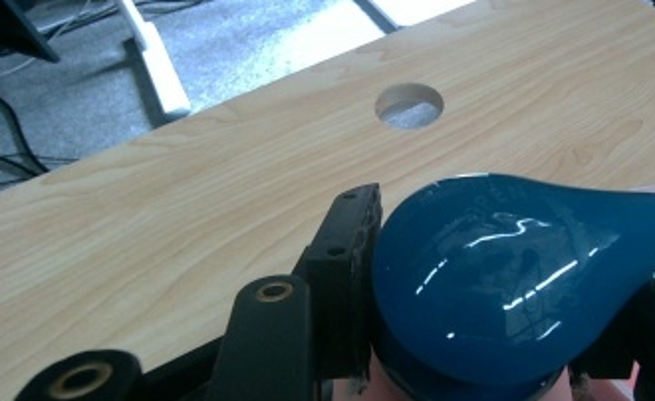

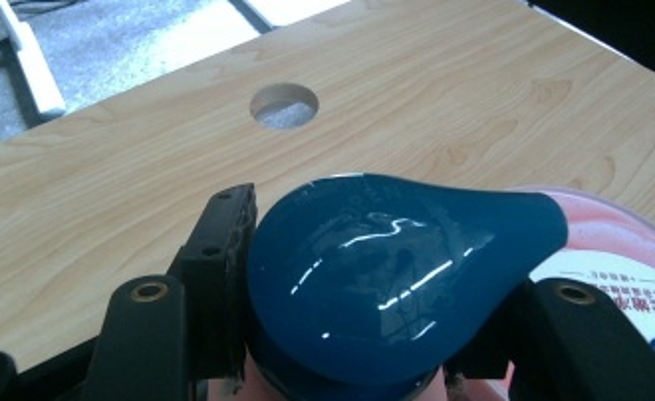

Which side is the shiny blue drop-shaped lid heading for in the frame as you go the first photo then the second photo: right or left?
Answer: left
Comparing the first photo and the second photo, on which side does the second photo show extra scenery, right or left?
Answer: right
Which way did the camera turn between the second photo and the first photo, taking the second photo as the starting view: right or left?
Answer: left
